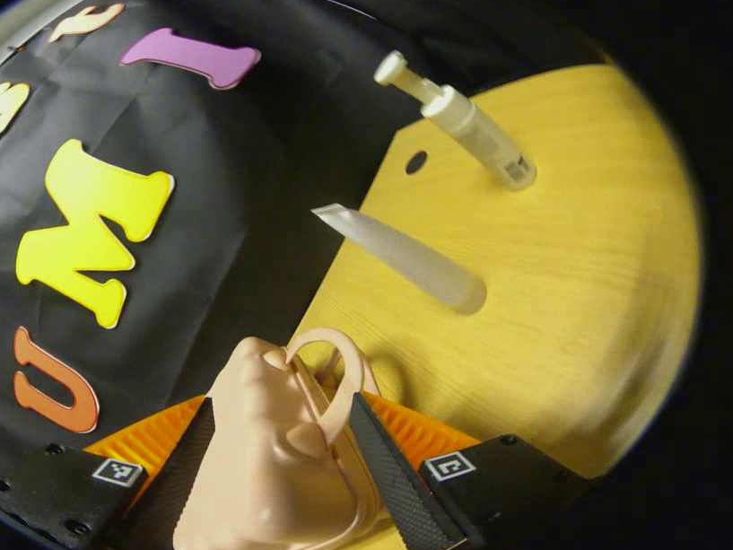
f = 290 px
Operator: Which is further into the scene, pixel (438,227) or pixel (410,185)?
Robot: pixel (410,185)
Operator: If I'm looking through this camera, how far away is pixel (144,90)? Use cm. Roughly is fine.
Robot: 32
Operator: Distance of pixel (99,342) from the lens? Use cm. Roughly is fine.
Robot: 35
Operator: Roughly how far is pixel (224,198) from pixel (99,342) in the actual scene? Use cm. Roughly is fine.
Robot: 42
Operator: What's the range from the camera to pixel (298,148)? Use cm. Roughly is fine.
Robot: 48
Operator: Camera distance of pixel (355,266)? Use cm. Roughly is fine.
Robot: 49
